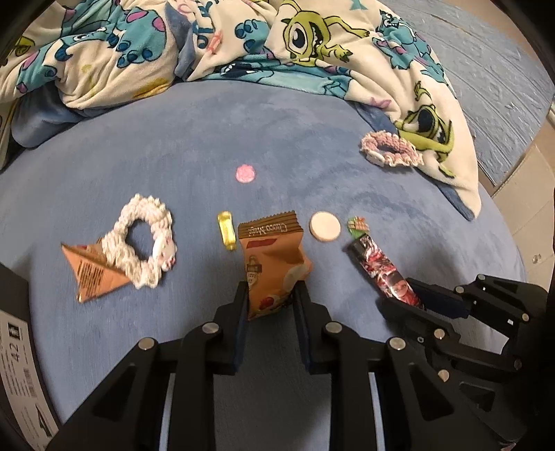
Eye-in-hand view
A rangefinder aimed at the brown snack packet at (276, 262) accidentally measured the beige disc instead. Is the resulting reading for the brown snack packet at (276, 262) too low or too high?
Too high.
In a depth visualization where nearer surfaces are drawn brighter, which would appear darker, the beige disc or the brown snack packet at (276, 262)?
The beige disc.
